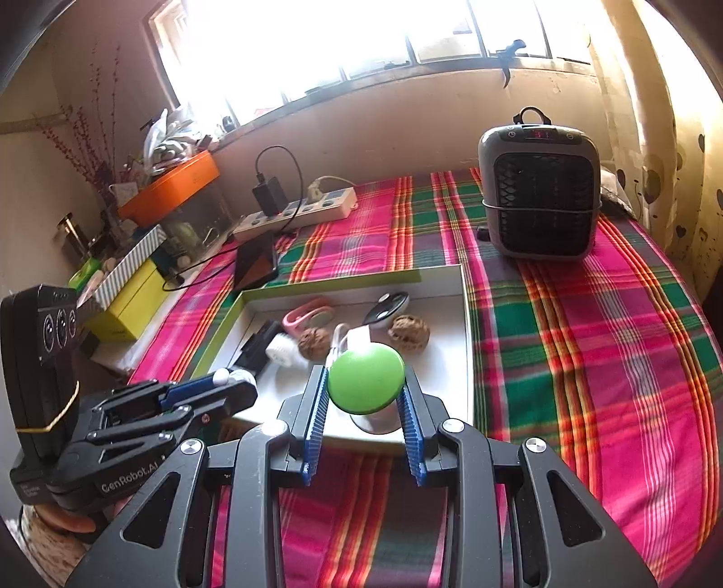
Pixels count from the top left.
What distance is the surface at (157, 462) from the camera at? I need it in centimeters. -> Around 8.0 cm.
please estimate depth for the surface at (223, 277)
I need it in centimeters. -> It's about 43.1 cm away.
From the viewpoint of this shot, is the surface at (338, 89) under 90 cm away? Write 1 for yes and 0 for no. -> 1
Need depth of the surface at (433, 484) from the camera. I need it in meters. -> Its depth is about 0.065 m.
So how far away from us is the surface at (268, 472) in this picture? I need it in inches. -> It's about 2.4 in away.
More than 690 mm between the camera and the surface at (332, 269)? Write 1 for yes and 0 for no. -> 0
